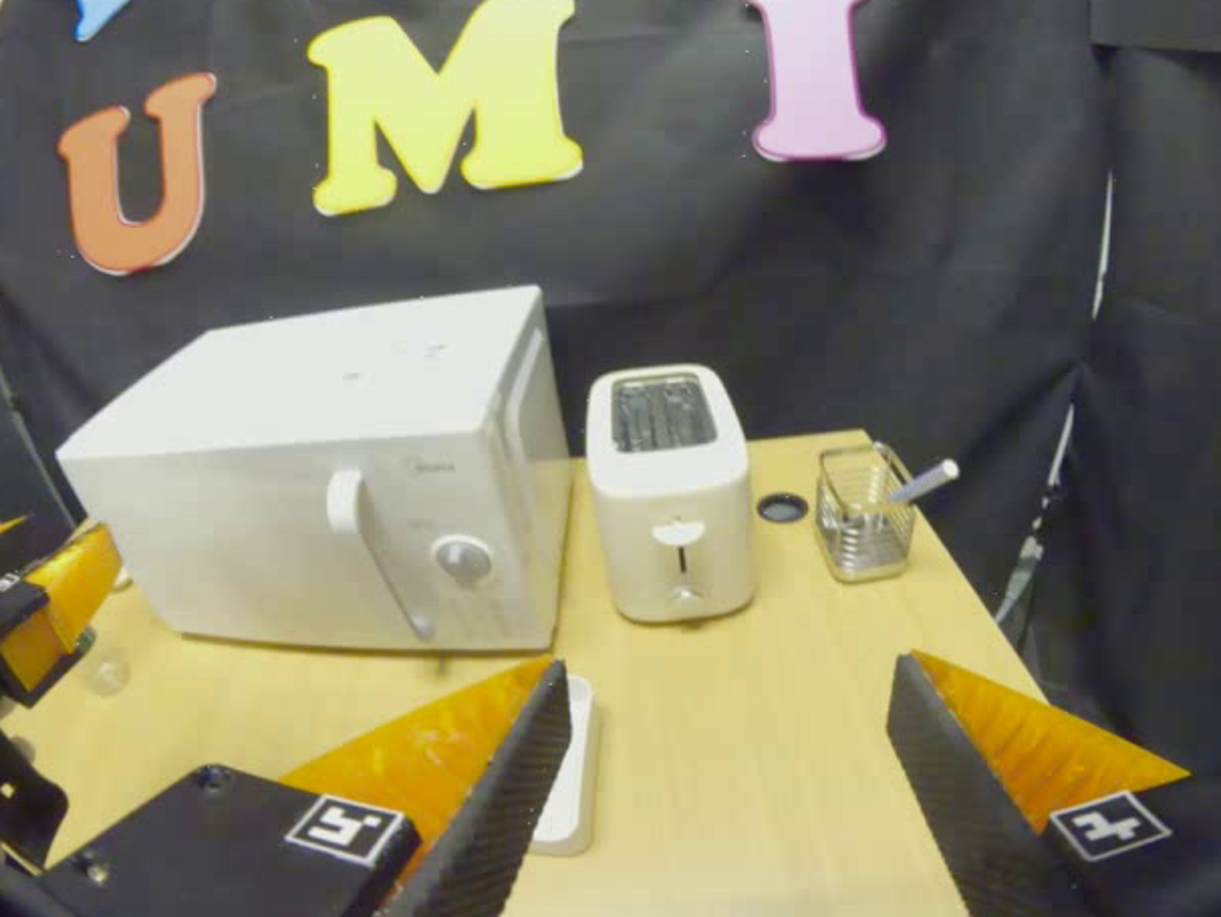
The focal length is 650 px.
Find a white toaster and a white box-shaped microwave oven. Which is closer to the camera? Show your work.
White toaster: pixel (665, 428), depth ≈ 54.2 cm
White box-shaped microwave oven: pixel (325, 468), depth ≈ 37.4 cm
Depths: 37.4 < 54.2
Answer: white box-shaped microwave oven
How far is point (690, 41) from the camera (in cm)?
66.7
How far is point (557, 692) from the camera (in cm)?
13.1
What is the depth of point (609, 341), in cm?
82.3
